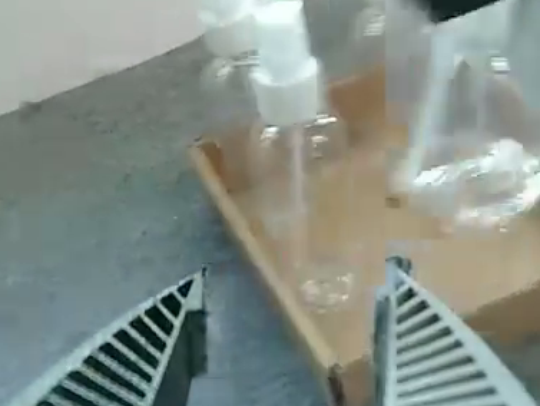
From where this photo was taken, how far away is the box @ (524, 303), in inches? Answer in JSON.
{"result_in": 9.5}
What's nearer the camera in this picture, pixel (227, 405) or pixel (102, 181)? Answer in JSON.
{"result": "pixel (227, 405)"}
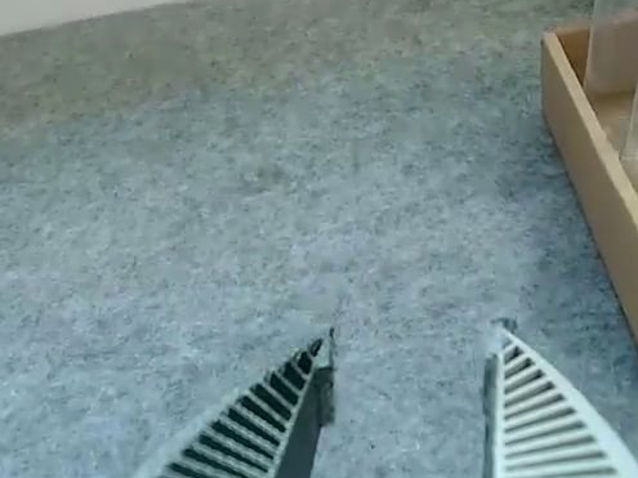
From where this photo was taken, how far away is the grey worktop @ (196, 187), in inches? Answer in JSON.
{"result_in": 12.0}
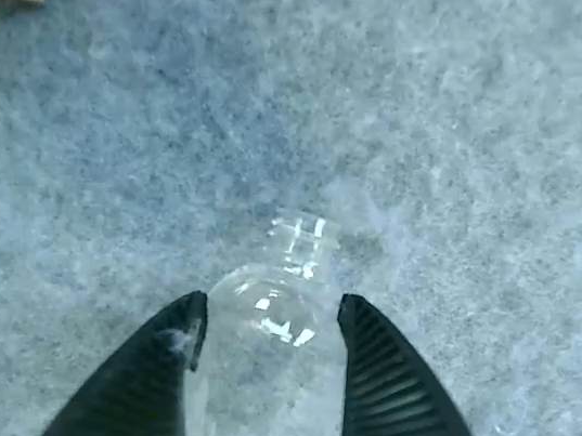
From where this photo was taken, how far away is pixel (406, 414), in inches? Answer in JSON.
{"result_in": 3.4}
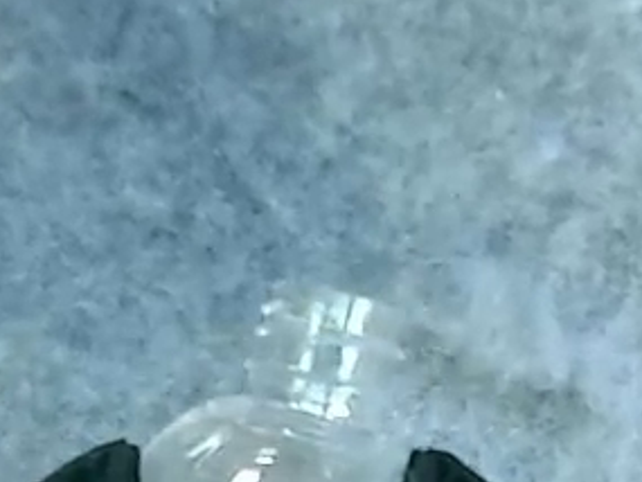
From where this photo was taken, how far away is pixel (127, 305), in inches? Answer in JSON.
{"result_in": 5.3}
